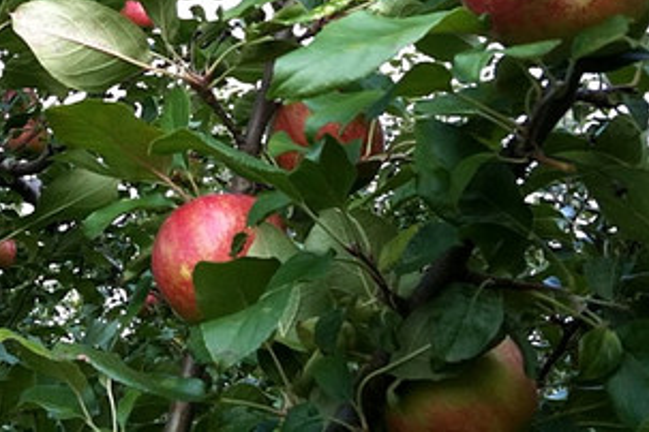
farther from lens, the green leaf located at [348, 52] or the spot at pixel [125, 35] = The spot at pixel [125, 35]
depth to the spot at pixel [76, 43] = 30.1 inches
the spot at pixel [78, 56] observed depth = 30.3 inches
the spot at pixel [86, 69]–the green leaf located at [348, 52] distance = 9.5 inches
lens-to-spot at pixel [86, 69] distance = 30.6 inches
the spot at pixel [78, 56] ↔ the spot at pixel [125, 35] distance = 1.0 inches
